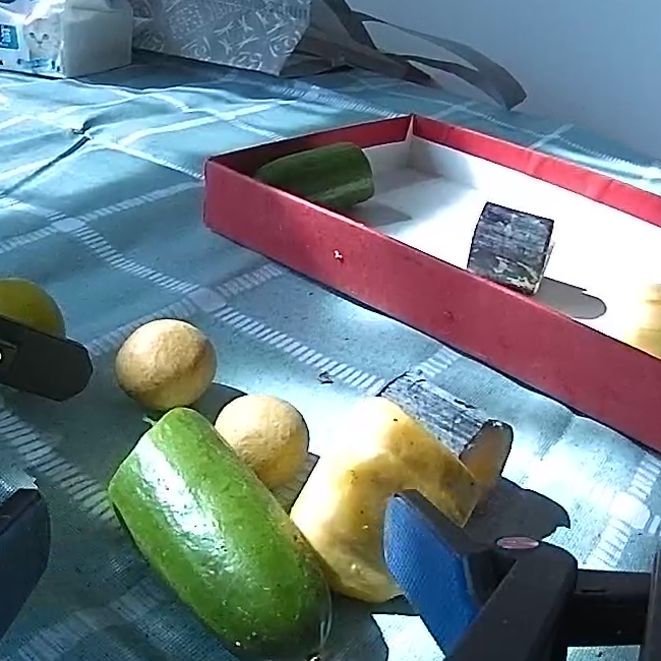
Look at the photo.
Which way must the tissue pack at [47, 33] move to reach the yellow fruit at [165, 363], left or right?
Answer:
right
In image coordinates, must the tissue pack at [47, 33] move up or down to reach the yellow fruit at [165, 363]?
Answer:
down
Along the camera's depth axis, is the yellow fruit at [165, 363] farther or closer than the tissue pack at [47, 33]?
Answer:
closer
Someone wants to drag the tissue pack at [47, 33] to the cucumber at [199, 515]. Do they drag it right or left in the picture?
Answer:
right
